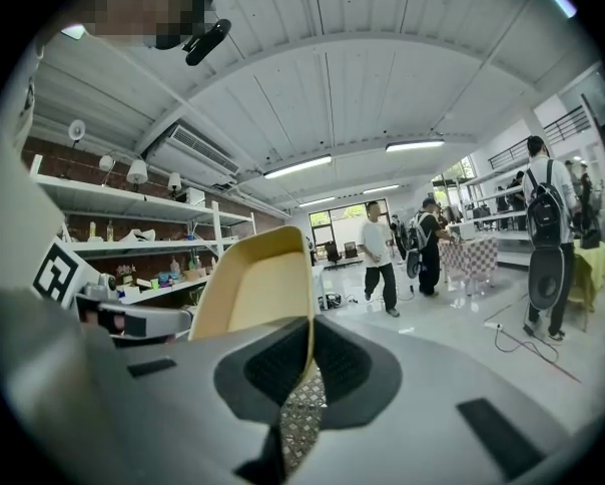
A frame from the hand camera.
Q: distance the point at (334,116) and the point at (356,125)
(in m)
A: ~0.470 m
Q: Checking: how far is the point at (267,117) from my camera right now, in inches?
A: ~64.3 in
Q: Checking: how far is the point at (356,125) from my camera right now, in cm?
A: ~198.4 cm
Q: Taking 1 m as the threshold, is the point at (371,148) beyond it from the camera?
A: yes
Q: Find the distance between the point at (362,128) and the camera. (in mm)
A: ~2062 mm
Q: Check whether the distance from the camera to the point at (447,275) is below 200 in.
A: yes
